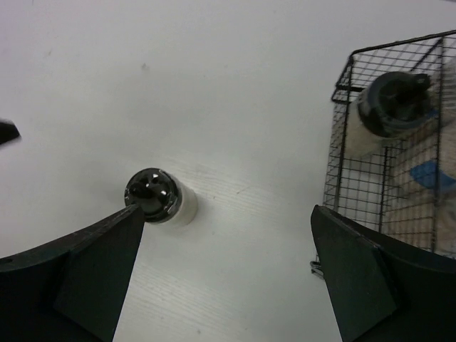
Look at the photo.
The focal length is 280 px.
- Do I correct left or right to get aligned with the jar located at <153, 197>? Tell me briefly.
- Left!
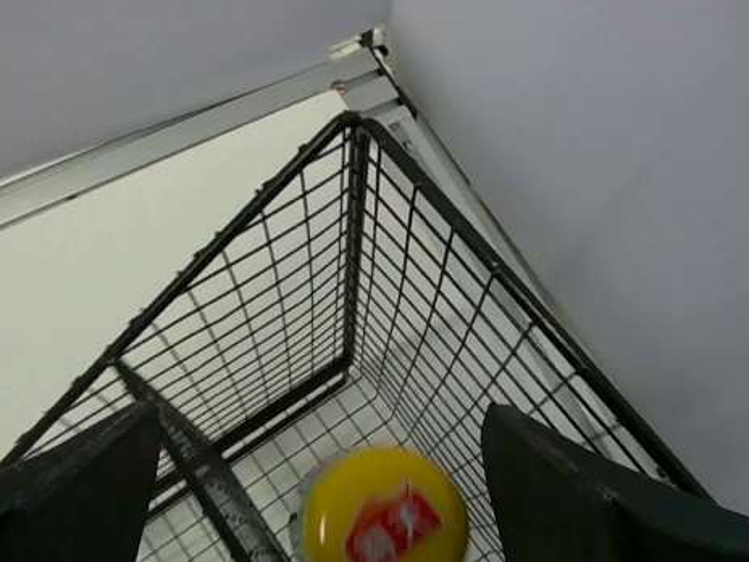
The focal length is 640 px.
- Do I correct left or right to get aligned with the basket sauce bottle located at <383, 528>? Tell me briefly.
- Right!
